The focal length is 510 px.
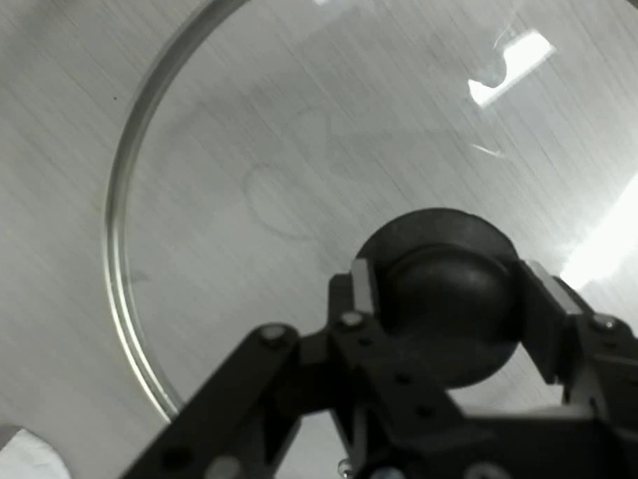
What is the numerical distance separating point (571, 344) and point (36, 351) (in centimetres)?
30.6

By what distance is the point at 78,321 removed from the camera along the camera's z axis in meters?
0.312

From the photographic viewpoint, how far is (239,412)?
96mm

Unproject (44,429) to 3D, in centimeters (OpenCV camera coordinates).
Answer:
(-17.1, 11.9, 33.2)

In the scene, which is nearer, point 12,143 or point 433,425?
point 433,425

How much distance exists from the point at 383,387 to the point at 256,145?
0.685 ft

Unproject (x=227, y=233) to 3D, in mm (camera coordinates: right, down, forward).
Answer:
(-52, -4, 296)

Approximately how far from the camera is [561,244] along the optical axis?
11.59 inches

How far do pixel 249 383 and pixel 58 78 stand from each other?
9.39 inches

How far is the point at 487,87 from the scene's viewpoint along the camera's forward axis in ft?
0.892

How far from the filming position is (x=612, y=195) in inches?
11.27

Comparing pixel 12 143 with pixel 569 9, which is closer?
pixel 569 9

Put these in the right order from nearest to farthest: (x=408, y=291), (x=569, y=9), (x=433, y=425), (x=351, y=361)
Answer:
(x=433, y=425)
(x=351, y=361)
(x=408, y=291)
(x=569, y=9)

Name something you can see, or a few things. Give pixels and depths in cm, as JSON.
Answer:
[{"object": "lid", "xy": [263, 151], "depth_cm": 28.3}]

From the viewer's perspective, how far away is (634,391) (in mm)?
92

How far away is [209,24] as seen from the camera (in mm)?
196

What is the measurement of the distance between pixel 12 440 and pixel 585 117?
0.386 metres

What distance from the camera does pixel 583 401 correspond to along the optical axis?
10.1 cm
